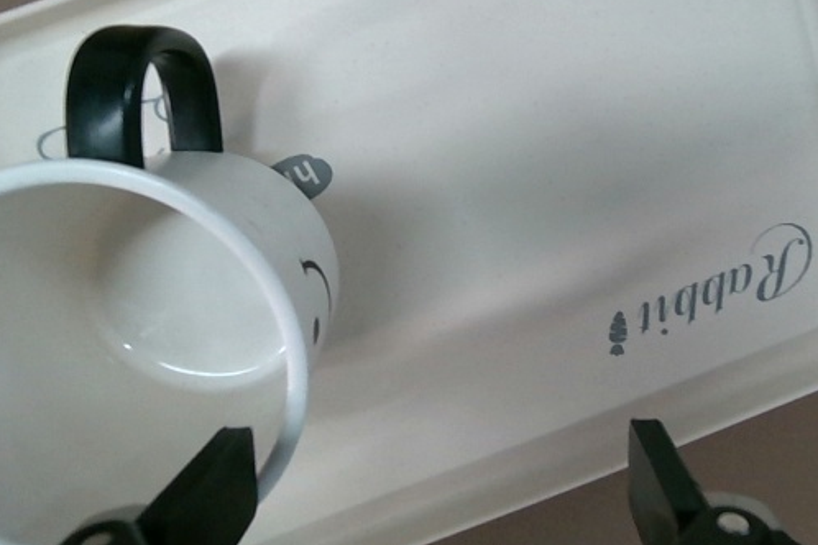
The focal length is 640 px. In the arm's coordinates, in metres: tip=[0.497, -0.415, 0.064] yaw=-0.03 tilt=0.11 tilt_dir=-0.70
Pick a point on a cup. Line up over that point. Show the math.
Cup: pixel (142, 311)
Going straight down, the gripper lands at: (439, 337)
Error right in the image ≈ -0.103 m
Error up in the image ≈ 0.015 m
Image right, in the arm's axes = (cos(yaw), sin(yaw)) = (cos(-0.03), sin(-0.03)) = (1.000, -0.030)
Image up, in the arm's axes = (-sin(yaw), cos(yaw)) = (0.030, 1.000)
Move = error right × image right + error up × image up = -0.103 × (1.000, -0.030) + 0.015 × (0.030, 1.000) = (-0.103, 0.018) m
New position = tip + move = (0.497, -0.415) + (-0.103, 0.018) = (0.394, -0.397) m
Distance to move = √((-0.103)² + 0.018²) = 0.105 m
Already lined up (within 0.02 m)? 0.105 ≥ 0.02, so no
